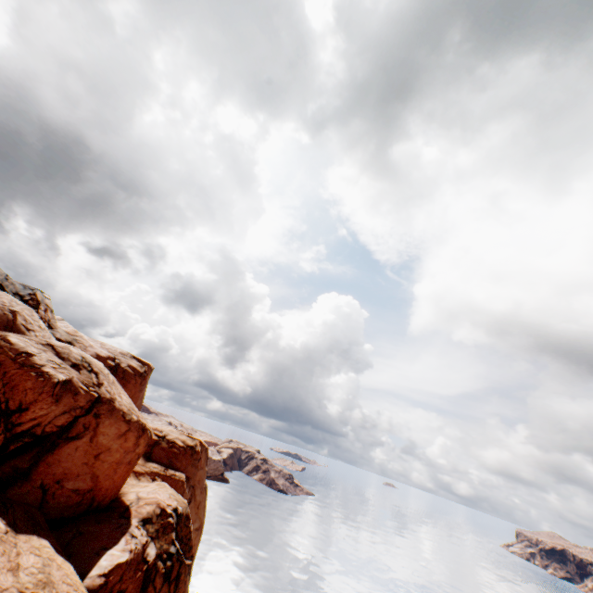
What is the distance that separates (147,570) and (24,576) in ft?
36.3

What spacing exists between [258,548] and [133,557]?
56771 millimetres

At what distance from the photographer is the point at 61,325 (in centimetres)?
3294

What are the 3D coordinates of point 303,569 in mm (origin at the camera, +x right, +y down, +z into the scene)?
(1494, 58670, 63750)

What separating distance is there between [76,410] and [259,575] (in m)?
53.6

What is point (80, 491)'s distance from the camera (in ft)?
84.2

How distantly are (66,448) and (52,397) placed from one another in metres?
5.16

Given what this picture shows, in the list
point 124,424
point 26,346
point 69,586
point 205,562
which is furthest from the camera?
point 205,562

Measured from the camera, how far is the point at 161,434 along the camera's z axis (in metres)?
47.2

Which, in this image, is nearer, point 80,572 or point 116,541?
point 80,572

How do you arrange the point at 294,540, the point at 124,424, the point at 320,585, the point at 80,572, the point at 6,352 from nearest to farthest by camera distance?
the point at 80,572, the point at 6,352, the point at 124,424, the point at 320,585, the point at 294,540

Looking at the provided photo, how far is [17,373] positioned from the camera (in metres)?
22.1

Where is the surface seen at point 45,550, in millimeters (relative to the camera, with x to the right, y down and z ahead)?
(-15216, 15441, 18000)

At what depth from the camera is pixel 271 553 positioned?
66125 mm

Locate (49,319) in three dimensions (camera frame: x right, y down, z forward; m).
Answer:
(-25.17, 2.31, 30.22)

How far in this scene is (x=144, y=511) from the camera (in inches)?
1088

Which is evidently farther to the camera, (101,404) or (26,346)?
(101,404)

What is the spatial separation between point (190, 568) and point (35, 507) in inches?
700

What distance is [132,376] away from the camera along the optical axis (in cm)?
3728

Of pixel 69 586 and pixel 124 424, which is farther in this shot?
pixel 124 424

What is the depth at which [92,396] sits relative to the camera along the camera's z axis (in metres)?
26.5

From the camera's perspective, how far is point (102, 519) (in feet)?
85.3

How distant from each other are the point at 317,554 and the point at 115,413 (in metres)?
73.4
